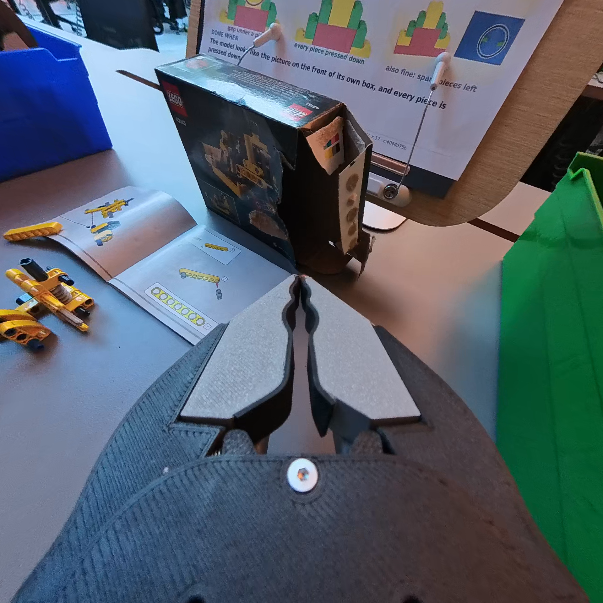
### Let me know the depth of the point at (x=356, y=492). (in cm)
The range from the camera to the point at (x=356, y=492) is 4.7 centimeters.

### Which is closer to the camera if you compare the point at (x=176, y=52) and the point at (x=382, y=73)?
The point at (x=176, y=52) and the point at (x=382, y=73) differ in depth, and the closer of them is the point at (x=382, y=73).

### I'd like the distance from the camera to the point at (x=470, y=421). (in cm)
The picture puts the point at (x=470, y=421) at a depth of 6.4 centimeters.

### How far does the point at (x=330, y=6) sit from the point at (x=356, y=492)? (in cm)
A string stretched from the point at (x=356, y=492) to the point at (x=330, y=6) would measure 31.1 centimeters.

